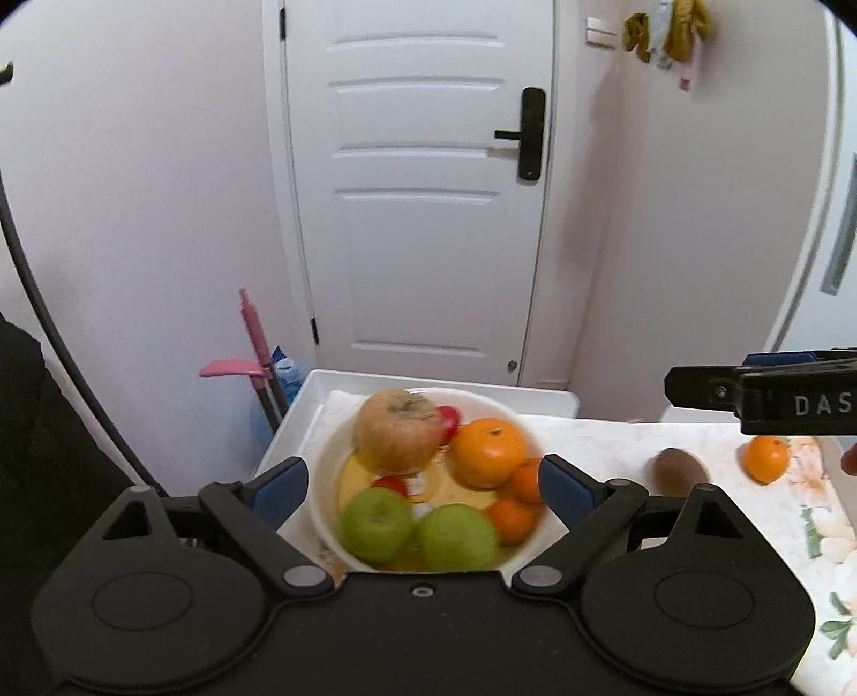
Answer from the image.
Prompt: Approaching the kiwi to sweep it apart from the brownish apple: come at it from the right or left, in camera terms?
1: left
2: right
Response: 1: left

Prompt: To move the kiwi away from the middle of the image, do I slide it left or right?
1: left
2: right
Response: 2: right

